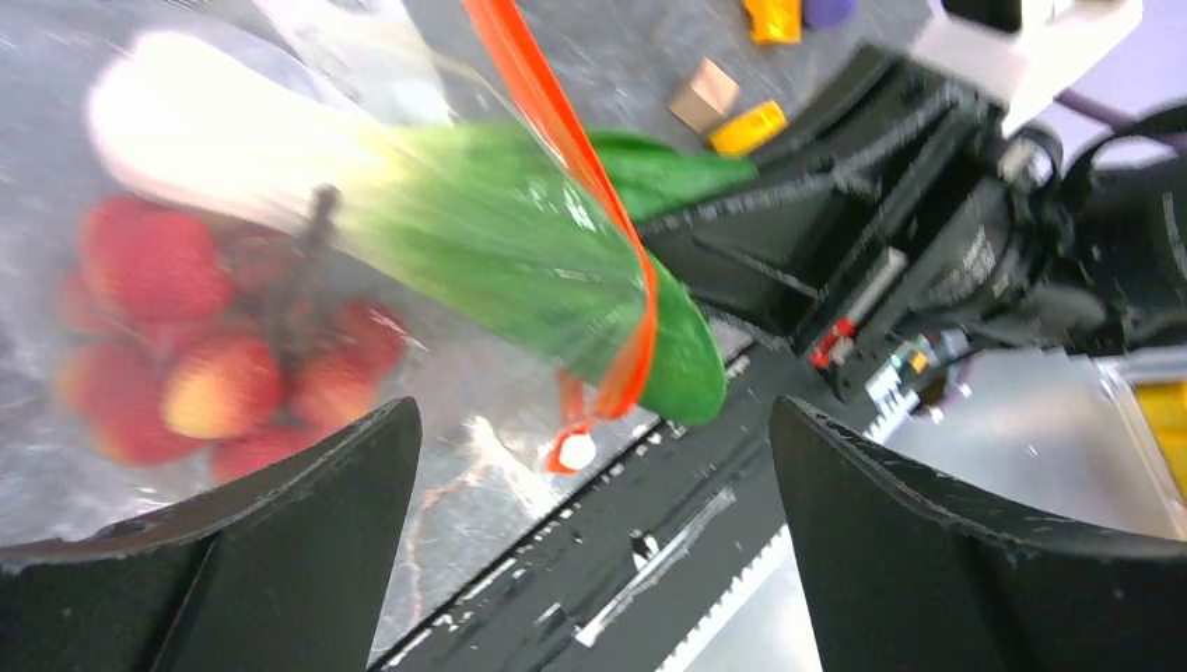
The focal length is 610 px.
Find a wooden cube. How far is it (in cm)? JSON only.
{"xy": [703, 104], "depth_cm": 40.7}
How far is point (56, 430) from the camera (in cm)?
25.3
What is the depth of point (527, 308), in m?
0.20
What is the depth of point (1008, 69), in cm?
18.6
